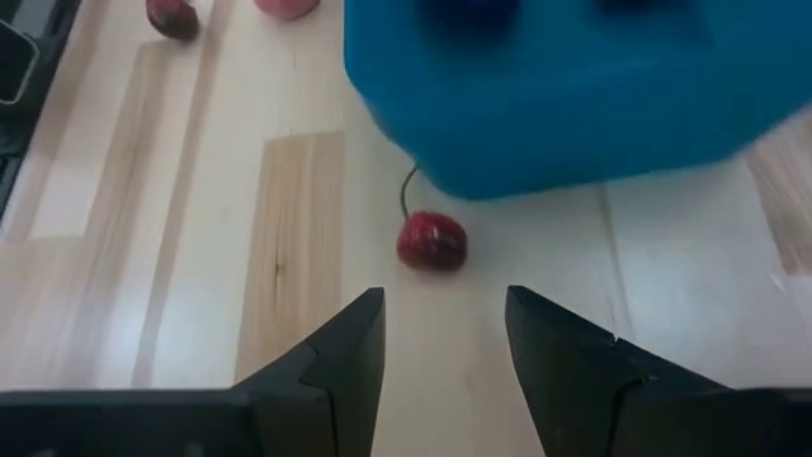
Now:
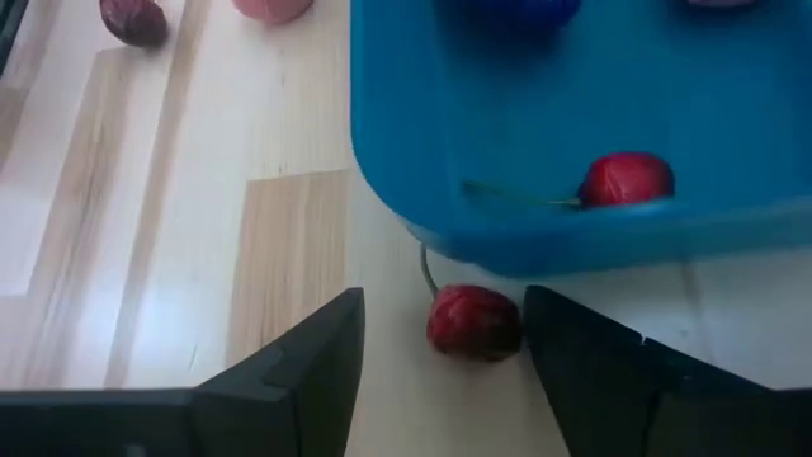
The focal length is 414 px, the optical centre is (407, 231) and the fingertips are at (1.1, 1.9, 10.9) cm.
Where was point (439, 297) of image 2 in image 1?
[410, 223]
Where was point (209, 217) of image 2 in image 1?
[234, 170]
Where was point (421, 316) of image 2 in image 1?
[398, 238]
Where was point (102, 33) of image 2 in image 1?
[145, 29]
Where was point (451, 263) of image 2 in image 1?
[421, 197]
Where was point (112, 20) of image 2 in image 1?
[155, 18]
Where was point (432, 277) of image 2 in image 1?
[405, 205]
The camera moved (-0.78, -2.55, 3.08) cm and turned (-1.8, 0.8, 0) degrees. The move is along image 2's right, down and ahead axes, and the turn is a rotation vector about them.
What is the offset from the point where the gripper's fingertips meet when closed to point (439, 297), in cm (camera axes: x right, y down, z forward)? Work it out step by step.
Match in image 1: (410, 223)
Lens distortion: small
Corrected for the turn = (410, 223) rotated by (1.8, -0.8, 0) degrees = (404, 210)
Parallax in y = 210 − 297 = -87 px
Pixels from centre = 210 − 231 = -21 px
Depth = (focal length × move down − pixels from centre × move ahead) / parallax = (414 × (-2.55) − (-21) × 3.08) / (-87) = (-1055.7 − (-64.68)) / (-87) = -991.02 / (-87) = 11.4 cm
Right of the camera = (x − centre x) × depth / focal length = (439 − 407) × 11.4 / 414 = 0.9 cm
Down from the camera = (y − centre y) × depth / focal length = (297 − 231) × 11.4 / 414 = 1.8 cm
From the fingertips = (right, down, depth) − fingertips = (0.9, 1.8, 11.4) − (1.1, 1.9, 10.9) = (-0.2, -0.1, 0.5) cm
Would closing now pinch that exact spot? yes
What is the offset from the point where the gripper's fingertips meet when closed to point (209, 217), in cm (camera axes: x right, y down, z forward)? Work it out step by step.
Match in image 1: (234, 170)
Lens distortion: small
Corrected for the turn = (234, 170) rotated by (1.8, -0.8, 0) degrees = (226, 156)
Parallax in y = 156 − 217 = -61 px
Pixels from centre = 156 − 231 = -75 px
Depth = (focal length × move down − pixels from centre × move ahead) / parallax = (414 × (-2.55) − (-75) × 3.08) / (-61) = (-1055.7 − (-231)) / (-61) = -824.7 / (-61) = 13.5 cm
Right of the camera = (x − centre x) × depth / focal length = (209 − 407) × 13.5 / 414 = -6.5 cm
Down from the camera = (y − centre y) × depth / focal length = (217 − 231) × 13.5 / 414 = -0.5 cm
From the fingertips = (right, down, depth) − fingertips = (-6.5, -0.5, 13.5) − (1.1, 1.9, 10.9) = (-7.6, -2.4, 2.6) cm
Would closing now pinch that exact spot? no
